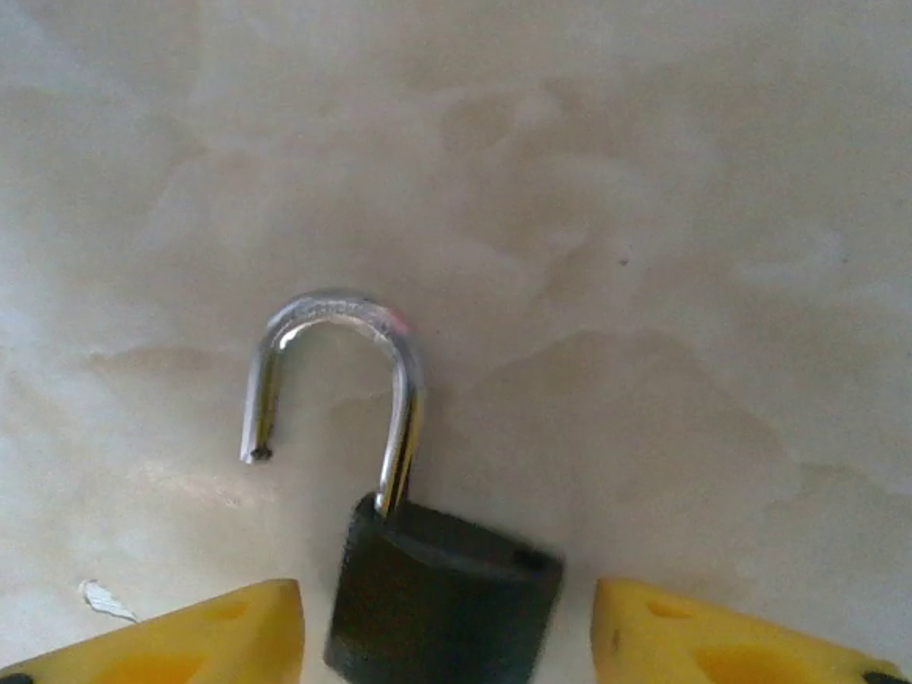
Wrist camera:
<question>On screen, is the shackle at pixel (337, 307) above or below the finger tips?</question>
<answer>In the shot, the shackle at pixel (337, 307) is above the finger tips.</answer>
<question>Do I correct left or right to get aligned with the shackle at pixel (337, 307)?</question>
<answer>Left, that's it.</answer>
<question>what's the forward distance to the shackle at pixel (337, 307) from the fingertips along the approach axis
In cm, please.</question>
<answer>Around 1.6 centimeters to go.</answer>
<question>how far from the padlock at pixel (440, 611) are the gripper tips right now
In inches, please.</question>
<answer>Looks like 0.3 inches.</answer>
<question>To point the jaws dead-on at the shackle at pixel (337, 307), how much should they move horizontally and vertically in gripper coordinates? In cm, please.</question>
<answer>You'd move 1.6 centimeters to the left and 4.3 centimeters up.</answer>
